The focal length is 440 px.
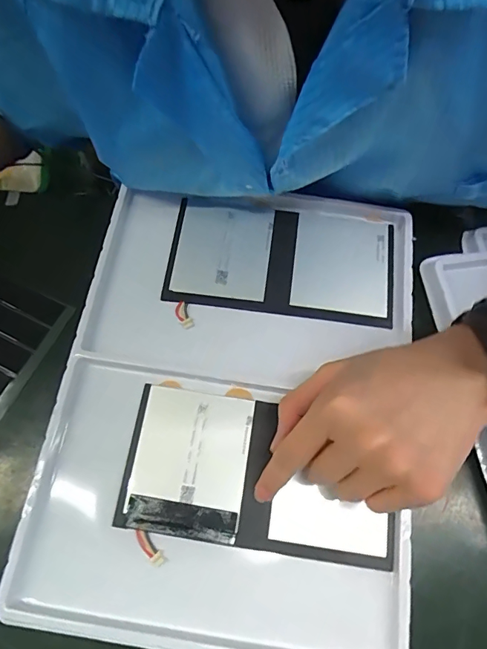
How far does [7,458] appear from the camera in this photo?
1.007 ft

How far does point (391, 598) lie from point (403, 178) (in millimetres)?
273

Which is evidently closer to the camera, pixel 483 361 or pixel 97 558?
pixel 483 361

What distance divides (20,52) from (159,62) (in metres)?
0.098

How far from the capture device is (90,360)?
1.011 ft

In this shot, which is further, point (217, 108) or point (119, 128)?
point (119, 128)

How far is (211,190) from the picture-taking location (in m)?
0.330

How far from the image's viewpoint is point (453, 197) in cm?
32.6

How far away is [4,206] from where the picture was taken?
0.388 m

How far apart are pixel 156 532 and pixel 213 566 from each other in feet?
0.135

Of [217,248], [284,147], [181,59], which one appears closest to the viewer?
[181,59]

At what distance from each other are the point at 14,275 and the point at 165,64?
0.284 meters

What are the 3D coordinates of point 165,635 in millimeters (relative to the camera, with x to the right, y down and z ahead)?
(-46, 184, 260)

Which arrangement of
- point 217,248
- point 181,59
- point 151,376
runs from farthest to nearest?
point 217,248, point 151,376, point 181,59

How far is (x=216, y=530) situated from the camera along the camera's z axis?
10.91 inches

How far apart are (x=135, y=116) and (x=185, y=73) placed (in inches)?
1.96

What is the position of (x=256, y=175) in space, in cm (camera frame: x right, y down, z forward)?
(0.9, -10.0, 29.6)

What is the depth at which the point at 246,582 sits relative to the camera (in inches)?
10.57

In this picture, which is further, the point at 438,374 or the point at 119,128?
the point at 119,128

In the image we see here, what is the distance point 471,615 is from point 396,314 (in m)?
0.202

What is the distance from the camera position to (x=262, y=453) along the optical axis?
292 mm

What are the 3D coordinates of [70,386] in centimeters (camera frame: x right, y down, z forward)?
(-11.8, 4.2, 29.9)

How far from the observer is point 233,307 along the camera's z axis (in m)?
0.335
